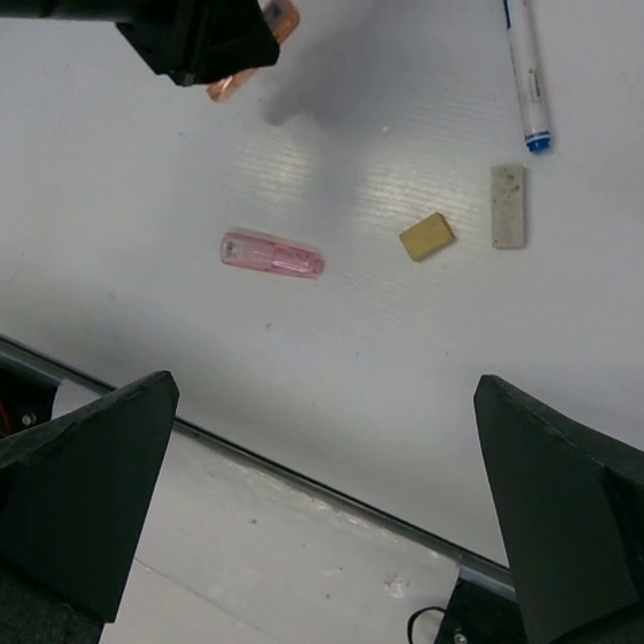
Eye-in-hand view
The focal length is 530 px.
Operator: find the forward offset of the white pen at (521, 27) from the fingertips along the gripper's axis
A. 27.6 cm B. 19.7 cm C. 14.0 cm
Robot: A. 27.6 cm
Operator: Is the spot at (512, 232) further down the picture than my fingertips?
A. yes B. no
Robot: B. no
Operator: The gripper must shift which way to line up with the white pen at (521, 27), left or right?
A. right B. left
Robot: A. right
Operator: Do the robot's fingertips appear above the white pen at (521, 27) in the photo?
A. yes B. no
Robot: B. no
